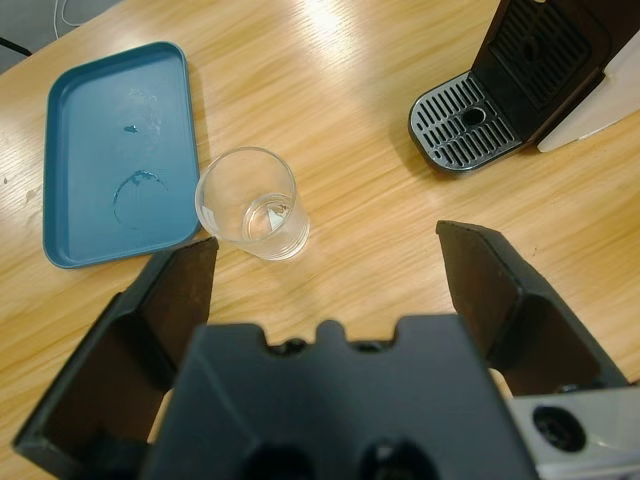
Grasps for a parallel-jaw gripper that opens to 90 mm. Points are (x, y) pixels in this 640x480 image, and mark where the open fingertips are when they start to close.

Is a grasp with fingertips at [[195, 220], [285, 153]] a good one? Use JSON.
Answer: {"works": true}

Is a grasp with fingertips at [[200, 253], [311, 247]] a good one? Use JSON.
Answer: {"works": false, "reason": "slips"}

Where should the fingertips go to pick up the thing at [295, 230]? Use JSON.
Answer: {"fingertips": [[208, 243], [296, 164]]}

